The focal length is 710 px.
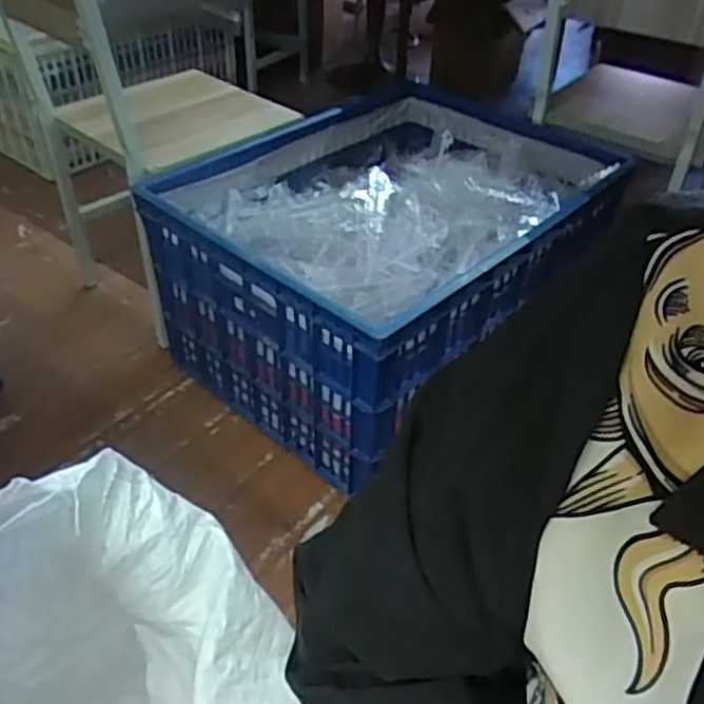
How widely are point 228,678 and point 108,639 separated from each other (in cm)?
13.6

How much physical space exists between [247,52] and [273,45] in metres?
0.115

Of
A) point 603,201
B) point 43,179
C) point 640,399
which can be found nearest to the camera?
point 640,399

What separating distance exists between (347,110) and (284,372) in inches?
23.48

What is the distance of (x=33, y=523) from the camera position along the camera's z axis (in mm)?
561

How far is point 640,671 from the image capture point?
0.683 ft

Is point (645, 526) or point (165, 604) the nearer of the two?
point (645, 526)

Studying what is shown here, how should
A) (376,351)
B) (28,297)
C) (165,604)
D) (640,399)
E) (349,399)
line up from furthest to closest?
(28,297) → (349,399) → (376,351) → (165,604) → (640,399)

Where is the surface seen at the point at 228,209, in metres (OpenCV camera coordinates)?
(-0.219, -0.252, 1.251)

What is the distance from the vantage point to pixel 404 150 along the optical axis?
5.385 ft

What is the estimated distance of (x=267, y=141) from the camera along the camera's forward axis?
136.9 cm

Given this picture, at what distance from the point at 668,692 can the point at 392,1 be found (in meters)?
2.797

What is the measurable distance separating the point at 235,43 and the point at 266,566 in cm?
149.7

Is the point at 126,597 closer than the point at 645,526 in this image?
No

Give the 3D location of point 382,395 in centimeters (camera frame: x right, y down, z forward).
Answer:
(4.7, 6.8, 109.7)

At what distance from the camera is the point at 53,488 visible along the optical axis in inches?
21.89

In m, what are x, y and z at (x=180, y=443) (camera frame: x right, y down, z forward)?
(-0.330, 0.176, 1.364)

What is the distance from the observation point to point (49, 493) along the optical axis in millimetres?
549

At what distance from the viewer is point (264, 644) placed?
627 millimetres

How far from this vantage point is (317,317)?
106.8 cm

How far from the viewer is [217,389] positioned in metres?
1.416

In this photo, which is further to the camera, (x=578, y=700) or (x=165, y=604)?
(x=165, y=604)

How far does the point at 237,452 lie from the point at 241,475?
0.062 meters
